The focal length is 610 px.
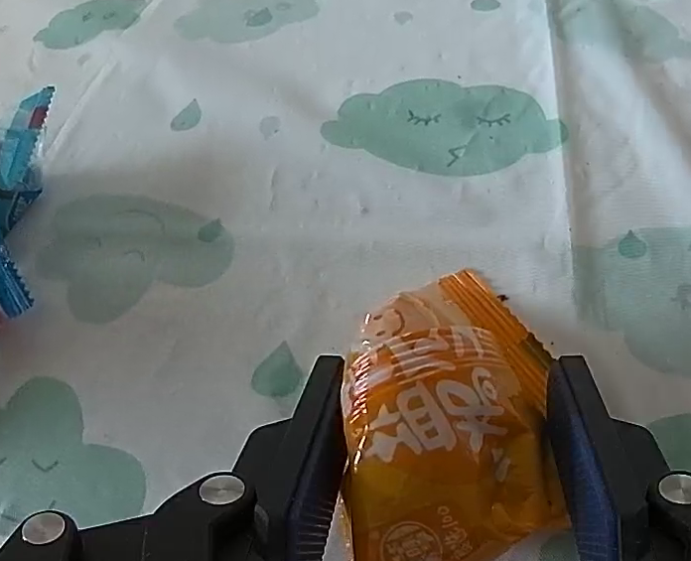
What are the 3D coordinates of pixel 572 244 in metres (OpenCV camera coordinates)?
(0.057, -0.009, 0.147)

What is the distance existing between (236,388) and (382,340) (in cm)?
4.9

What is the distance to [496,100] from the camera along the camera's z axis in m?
0.182

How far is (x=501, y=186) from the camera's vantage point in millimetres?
162

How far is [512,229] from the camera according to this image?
6.04 inches

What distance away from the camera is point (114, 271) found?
0.169 metres

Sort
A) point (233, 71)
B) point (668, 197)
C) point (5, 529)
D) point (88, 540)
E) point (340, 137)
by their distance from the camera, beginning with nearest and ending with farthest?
1. point (88, 540)
2. point (5, 529)
3. point (668, 197)
4. point (340, 137)
5. point (233, 71)

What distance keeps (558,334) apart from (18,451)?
13.9 cm

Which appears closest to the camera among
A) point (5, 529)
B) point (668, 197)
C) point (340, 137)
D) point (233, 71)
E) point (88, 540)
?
point (88, 540)

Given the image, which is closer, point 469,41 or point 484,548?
point 484,548

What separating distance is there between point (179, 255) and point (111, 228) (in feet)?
0.095

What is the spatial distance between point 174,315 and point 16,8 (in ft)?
0.867

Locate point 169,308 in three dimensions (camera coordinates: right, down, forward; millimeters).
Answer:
(-47, 8, 158)

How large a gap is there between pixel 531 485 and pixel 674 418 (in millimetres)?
43

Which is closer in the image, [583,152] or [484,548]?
[484,548]

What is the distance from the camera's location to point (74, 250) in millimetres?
176

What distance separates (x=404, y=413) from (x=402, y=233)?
0.230 ft

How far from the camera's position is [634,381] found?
0.407ft

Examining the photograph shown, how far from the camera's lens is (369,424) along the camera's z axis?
0.322ft

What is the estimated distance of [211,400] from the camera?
141mm

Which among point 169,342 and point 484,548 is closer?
point 484,548

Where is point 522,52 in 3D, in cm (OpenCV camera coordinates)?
(6.0, -7.9, 19.5)

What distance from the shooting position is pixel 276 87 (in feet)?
0.667
